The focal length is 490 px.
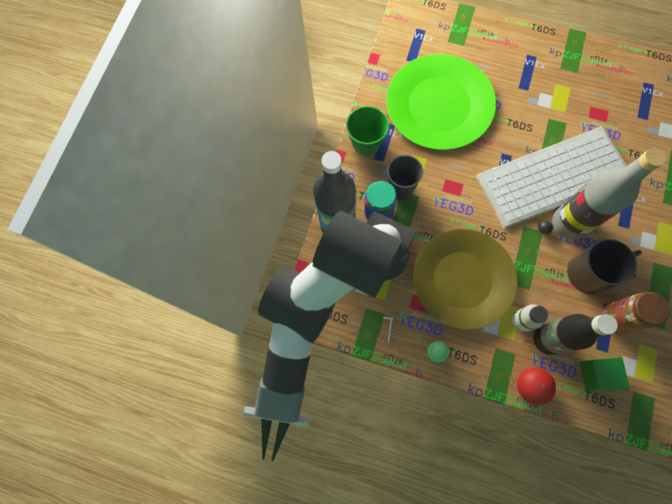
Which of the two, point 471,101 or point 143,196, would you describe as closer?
point 143,196

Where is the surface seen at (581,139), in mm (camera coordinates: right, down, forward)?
(531, -242, 1055)

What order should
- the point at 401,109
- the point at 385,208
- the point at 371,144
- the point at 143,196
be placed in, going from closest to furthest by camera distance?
the point at 143,196, the point at 385,208, the point at 371,144, the point at 401,109

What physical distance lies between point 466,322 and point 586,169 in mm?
429

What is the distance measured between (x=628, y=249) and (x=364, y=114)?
580mm

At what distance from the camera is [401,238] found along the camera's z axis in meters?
0.867

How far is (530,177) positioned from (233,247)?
0.818 meters

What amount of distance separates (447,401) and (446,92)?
1.072 m

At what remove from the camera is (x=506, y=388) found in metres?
0.937

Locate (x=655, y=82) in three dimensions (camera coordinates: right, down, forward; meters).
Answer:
(0.724, -0.383, 1.105)

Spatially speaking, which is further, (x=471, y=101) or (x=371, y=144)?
(x=471, y=101)

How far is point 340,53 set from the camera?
6.923 ft

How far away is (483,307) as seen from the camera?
38.32 inches

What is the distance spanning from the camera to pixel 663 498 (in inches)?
62.84

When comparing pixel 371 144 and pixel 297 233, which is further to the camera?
pixel 297 233

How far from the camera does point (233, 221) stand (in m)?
1.356

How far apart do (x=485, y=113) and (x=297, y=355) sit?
2.357ft

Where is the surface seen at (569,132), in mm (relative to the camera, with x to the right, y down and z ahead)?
(516, -265, 1079)

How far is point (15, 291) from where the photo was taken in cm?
187.3

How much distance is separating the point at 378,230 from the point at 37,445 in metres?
1.725

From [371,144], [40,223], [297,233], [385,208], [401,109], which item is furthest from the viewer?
[297,233]

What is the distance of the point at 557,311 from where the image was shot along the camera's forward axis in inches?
38.33

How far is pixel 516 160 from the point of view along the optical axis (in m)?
1.051
